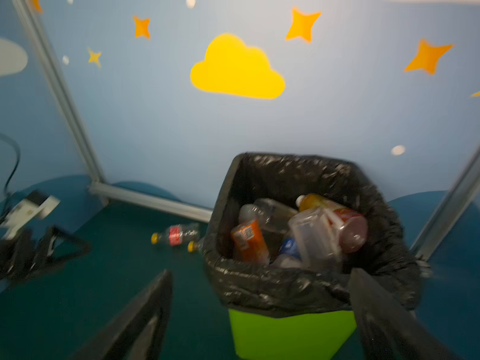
* **the lime-green bin at pixel (304, 336) L/R of the fingertips:** right
* **TCP approach offset of the black bag at pixel (265, 290) (millimetres):** 101
* **the black bag at pixel (265, 290) left/right of gripper:** right
